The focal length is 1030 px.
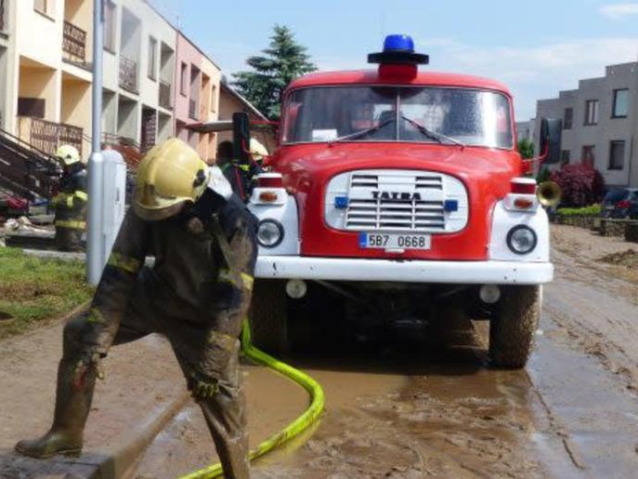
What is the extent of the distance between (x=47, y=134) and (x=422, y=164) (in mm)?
20440

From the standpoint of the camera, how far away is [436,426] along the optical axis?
6651mm

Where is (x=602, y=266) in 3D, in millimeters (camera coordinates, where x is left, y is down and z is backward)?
(-5767, 548, -21090)

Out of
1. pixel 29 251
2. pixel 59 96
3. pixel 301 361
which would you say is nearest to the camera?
pixel 301 361

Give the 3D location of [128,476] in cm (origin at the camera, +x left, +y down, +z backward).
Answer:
(98, 122, -532)

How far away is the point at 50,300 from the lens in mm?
10412

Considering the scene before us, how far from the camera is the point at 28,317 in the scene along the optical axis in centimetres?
926

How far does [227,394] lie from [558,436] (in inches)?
108

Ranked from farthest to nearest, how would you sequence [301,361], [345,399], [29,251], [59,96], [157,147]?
[59,96], [29,251], [301,361], [345,399], [157,147]

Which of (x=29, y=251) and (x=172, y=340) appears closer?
(x=172, y=340)

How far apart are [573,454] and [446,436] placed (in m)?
0.79

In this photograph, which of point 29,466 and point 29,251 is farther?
point 29,251

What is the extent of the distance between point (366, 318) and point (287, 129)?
196 centimetres

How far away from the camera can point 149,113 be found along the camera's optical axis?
140 ft

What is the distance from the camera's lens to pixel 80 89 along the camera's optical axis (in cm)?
3256

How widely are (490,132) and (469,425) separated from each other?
11.6 feet

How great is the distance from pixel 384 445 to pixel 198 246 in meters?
2.09

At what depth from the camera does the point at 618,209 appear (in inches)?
1526

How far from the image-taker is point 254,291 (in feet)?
28.0

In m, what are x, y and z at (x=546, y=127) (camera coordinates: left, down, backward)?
(-2.21, -1.08, -10.08)

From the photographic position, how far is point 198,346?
15.5ft

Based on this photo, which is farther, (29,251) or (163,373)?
(29,251)

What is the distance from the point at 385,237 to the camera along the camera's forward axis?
8.09 m
